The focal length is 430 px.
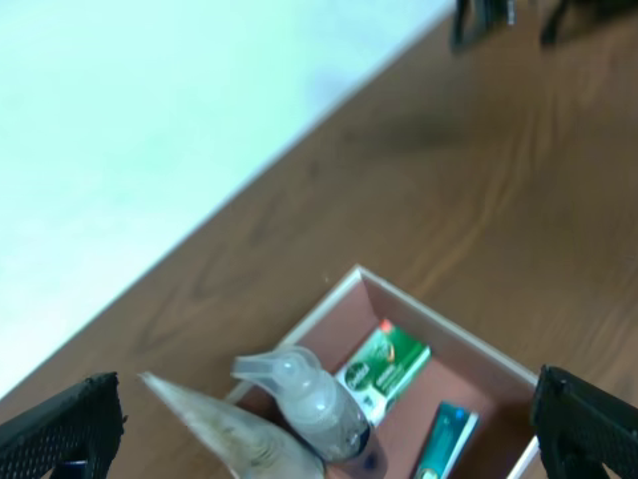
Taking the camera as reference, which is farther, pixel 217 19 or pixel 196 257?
pixel 196 257

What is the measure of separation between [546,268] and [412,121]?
1.029ft

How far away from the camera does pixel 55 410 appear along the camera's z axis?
0.076m

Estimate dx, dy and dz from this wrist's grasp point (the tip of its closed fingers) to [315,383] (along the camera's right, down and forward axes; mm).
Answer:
(-1, 59, 184)

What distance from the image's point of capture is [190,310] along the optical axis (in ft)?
1.765

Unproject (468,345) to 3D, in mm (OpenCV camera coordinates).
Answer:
(115, 81, 331)

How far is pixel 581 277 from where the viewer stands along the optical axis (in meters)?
0.426

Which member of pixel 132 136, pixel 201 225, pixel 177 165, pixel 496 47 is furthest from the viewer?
pixel 496 47

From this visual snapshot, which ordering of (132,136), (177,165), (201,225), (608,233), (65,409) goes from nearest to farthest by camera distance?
(65,409) → (608,233) → (132,136) → (177,165) → (201,225)

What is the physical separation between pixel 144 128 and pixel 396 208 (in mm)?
328

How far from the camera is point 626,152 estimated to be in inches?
20.02

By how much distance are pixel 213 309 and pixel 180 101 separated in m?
0.263

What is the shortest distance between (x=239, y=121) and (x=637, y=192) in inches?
19.66

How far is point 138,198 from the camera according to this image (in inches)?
21.91

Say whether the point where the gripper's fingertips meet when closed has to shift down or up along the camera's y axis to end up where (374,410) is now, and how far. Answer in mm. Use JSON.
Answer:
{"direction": "down", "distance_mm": 115}

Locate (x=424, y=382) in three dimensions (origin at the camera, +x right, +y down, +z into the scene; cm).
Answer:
(9.8, 13.3, 40.1)

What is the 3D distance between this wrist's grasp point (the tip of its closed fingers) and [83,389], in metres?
0.047

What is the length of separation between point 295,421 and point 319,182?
39.9cm

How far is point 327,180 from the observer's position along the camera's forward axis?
0.625 metres

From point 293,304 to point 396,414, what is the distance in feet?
0.565

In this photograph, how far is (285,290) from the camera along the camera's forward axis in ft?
1.700

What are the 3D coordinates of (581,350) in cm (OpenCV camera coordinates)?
(23.4, 9.9, 38.2)

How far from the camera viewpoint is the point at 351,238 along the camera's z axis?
0.542m

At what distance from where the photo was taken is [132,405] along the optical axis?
1.553 feet

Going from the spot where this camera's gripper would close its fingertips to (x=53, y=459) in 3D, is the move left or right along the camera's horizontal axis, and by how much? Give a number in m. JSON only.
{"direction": "left", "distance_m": 0.046}

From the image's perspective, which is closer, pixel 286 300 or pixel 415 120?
pixel 286 300

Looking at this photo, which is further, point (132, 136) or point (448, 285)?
point (132, 136)
